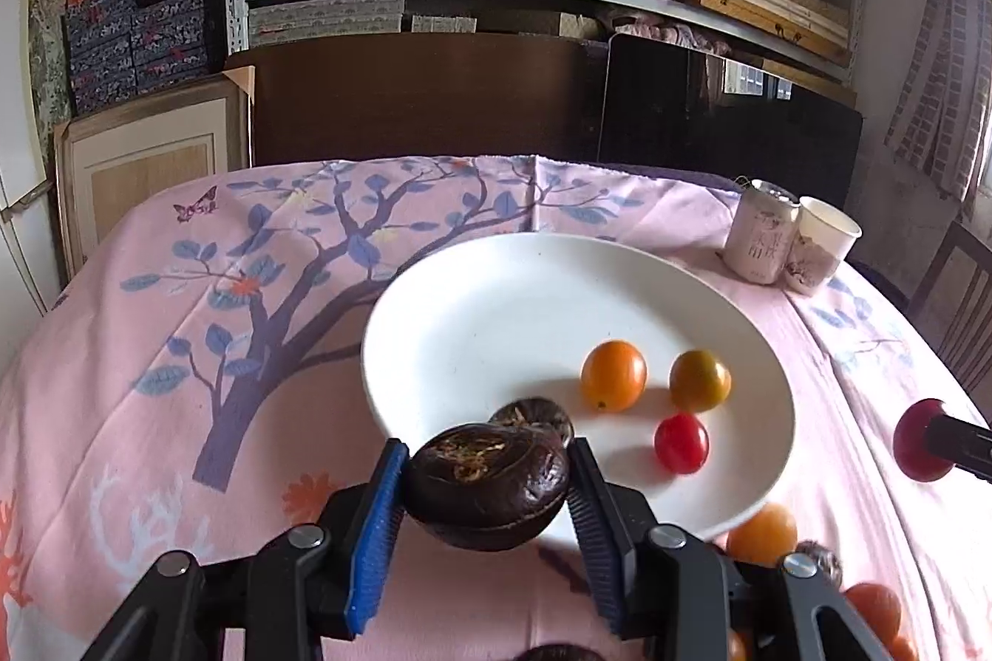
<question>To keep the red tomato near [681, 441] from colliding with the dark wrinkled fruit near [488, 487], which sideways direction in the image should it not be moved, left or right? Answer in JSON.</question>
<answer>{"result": "left"}</answer>
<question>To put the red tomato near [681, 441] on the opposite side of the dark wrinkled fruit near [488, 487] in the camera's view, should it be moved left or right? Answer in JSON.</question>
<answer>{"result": "left"}</answer>
